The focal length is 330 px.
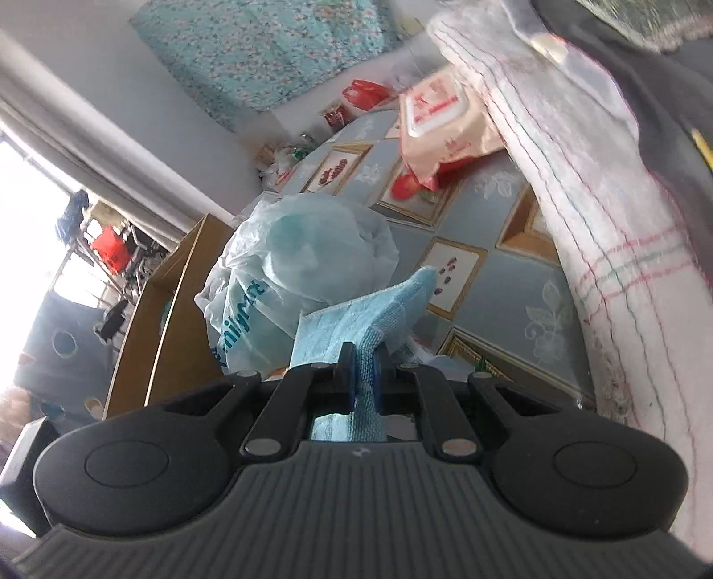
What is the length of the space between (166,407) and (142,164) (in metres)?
1.945

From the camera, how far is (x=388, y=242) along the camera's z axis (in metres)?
0.331

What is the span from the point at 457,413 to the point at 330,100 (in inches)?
76.49

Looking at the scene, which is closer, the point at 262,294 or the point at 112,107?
the point at 262,294

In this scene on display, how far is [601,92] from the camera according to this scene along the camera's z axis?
19.4 centimetres

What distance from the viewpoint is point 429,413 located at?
0.070m

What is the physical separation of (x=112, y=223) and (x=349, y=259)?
9.024 ft

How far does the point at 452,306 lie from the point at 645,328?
0.153m

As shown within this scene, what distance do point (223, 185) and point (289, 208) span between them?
165.5 centimetres

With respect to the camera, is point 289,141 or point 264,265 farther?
point 289,141

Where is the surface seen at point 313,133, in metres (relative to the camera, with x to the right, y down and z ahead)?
(-0.305, -0.876, 1.891)

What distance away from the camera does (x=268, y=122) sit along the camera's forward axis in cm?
182.8

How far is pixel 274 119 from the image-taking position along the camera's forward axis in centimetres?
181.4

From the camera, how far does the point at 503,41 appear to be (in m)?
0.317

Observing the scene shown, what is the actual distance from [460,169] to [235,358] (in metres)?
0.310

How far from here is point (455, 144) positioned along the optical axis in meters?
0.316

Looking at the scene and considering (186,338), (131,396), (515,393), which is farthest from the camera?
(131,396)

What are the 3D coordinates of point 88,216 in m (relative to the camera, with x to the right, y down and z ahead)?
(-2.349, -0.519, 2.084)

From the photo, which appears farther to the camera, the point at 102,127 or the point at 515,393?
the point at 102,127

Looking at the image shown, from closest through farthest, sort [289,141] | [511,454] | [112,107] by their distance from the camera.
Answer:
[511,454]
[112,107]
[289,141]

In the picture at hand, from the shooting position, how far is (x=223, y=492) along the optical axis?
4.4cm

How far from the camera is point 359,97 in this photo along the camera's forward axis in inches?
60.33

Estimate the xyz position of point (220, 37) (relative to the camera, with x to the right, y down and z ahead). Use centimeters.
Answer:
(-79.5, -133.8, 136.9)
